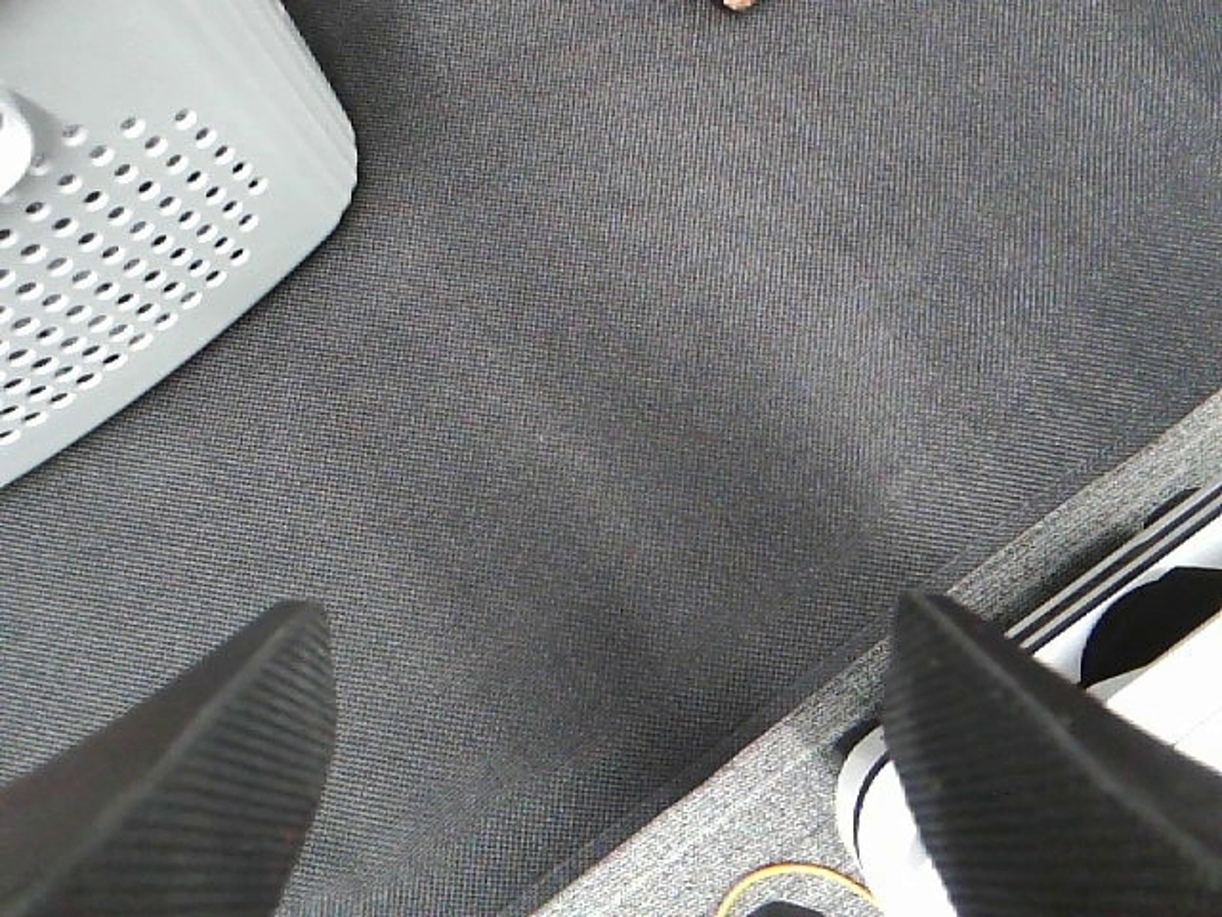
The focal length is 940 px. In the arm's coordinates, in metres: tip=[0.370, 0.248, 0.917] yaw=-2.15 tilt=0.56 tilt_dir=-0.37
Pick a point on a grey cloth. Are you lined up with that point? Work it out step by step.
Grey cloth: pixel (707, 325)
Where the gripper would land: (668, 619)
Gap right in the image ≈ 0.013 m
Gap up in the image ≈ 0.098 m
Image right, in the arm's axes = (cos(yaw), sin(yaw)) = (cos(-2.15), sin(-2.15)) = (-0.547, -0.837)
Image up, in the arm's axes = (-sin(yaw), cos(yaw)) = (0.837, -0.547)
Move = gap right × image right + gap up × image up = 0.013 × (-0.547, -0.837) + 0.098 × (0.837, -0.547) = (0.075, -0.064) m
New position = tip + move = (0.370, 0.248) + (0.075, -0.064) = (0.445, 0.184) m
Length of the move = √(0.075² + (-0.064)²) = 0.099 m
Lined up (within 0.02 m)? 0.099 ≥ 0.02, so no
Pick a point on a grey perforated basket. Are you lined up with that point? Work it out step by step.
Grey perforated basket: pixel (176, 132)
Where the gripper would land: (668, 619)
Gap right in the image ≈ -0.123 m
Gap up in the image ≈ 0.125 m
Image right, in the arm's axes = (cos(yaw), sin(yaw)) = (cos(-2.15), sin(-2.15)) = (-0.547, -0.837)
Image up, in the arm's axes = (-sin(yaw), cos(yaw)) = (0.837, -0.547)
Move = gap right × image right + gap up × image up = -0.123 × (-0.547, -0.837) + 0.125 × (0.837, -0.547) = (0.172, 0.035) m
New position = tip + move = (0.370, 0.248) + (0.172, 0.035) = (0.542, 0.283) m
Length of the move = √(0.172² + 0.035²) = 0.176 m
Lined up (within 0.02 m)? 0.176 ≥ 0.02, so no
